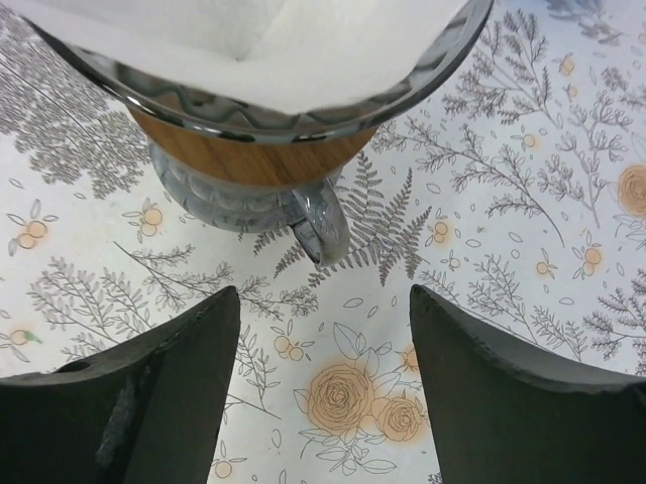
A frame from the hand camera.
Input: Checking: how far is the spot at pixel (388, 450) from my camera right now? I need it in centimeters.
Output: 24.1 centimeters
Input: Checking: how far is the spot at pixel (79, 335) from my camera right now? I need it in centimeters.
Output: 21.5 centimeters
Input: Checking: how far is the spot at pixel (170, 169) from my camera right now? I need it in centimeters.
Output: 20.4 centimeters
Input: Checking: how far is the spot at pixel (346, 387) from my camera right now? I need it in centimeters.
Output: 24.0 centimeters
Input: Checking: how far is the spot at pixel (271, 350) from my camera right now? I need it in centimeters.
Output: 23.3 centimeters
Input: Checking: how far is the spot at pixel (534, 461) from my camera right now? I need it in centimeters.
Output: 6.4 centimeters
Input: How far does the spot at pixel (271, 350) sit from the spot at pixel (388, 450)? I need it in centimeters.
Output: 9.5 centimeters
